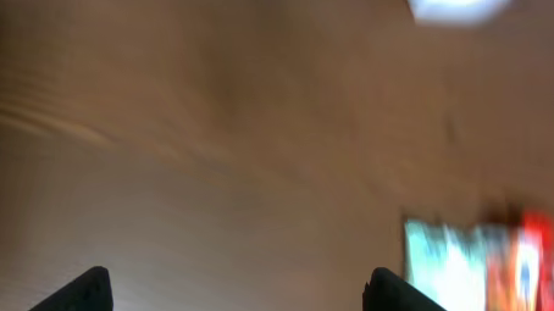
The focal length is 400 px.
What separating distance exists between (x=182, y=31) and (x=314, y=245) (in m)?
0.247

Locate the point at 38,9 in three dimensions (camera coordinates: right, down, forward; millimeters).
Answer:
(-228, -140, 353)

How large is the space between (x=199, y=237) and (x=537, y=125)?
388 millimetres

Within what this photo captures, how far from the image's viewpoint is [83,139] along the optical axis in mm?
349

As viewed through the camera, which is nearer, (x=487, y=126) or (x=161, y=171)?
(x=161, y=171)

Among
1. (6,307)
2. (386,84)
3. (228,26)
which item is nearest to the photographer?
(6,307)

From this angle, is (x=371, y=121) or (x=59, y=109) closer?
(x=59, y=109)

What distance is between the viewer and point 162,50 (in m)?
0.377

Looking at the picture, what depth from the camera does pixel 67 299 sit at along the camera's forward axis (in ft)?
0.243

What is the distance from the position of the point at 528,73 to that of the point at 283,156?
302 millimetres

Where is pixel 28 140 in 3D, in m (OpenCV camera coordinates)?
(-0.226, -0.013, 0.338)

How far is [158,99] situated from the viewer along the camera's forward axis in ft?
1.214

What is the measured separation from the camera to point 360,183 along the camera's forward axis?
40.8 centimetres

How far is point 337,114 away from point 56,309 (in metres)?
0.364

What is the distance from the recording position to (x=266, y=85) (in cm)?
39.7

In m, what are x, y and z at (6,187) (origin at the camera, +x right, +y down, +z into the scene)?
(-0.241, 0.029, 0.329)

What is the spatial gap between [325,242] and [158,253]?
159 millimetres

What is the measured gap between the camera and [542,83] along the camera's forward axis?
0.475 meters

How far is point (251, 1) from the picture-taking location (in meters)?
0.405

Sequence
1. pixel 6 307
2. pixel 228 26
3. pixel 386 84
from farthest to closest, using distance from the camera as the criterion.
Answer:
pixel 386 84
pixel 228 26
pixel 6 307

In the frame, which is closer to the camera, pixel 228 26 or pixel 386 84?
pixel 228 26

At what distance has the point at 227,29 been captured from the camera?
0.395m

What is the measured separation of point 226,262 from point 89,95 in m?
0.202
